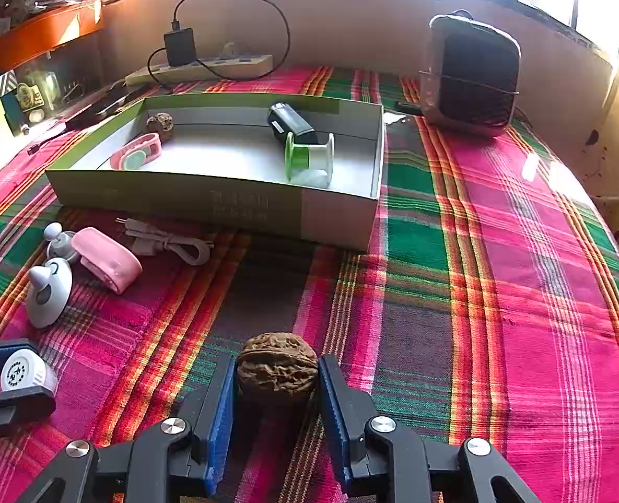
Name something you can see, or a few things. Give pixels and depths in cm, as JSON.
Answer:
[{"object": "wrinkled brown walnut", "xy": [277, 368], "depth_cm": 10.4}]

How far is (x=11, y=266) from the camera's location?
0.16 metres

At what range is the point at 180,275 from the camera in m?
0.16

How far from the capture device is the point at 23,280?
150 mm

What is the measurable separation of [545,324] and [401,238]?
0.10 metres

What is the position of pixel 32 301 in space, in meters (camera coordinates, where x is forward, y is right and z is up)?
(0.121, -0.145, -0.022)

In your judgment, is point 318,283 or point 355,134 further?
point 355,134

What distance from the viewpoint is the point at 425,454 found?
0.06m

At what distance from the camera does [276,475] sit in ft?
0.31

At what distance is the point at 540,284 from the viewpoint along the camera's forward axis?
0.17 m

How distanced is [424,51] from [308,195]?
26.4cm

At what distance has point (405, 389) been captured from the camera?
0.397ft

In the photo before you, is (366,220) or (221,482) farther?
(366,220)

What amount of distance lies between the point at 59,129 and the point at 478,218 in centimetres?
52.5

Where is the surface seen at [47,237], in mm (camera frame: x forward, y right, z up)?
(139, -148, 12)

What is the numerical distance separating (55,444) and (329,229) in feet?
0.56

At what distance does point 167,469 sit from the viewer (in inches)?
2.18

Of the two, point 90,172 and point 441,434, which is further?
point 90,172
